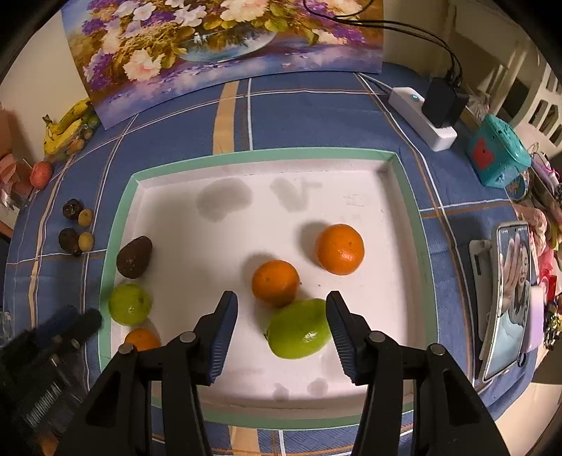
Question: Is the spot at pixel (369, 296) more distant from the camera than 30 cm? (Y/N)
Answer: N

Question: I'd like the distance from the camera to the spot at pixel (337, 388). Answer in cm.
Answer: 13.7

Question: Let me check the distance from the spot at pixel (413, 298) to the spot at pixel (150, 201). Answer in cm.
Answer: 28.7

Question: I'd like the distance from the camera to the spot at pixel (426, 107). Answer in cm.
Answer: 19.3

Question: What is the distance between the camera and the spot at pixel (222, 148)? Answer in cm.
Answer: 22.7

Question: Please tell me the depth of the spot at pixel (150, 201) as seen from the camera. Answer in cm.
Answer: 21.3

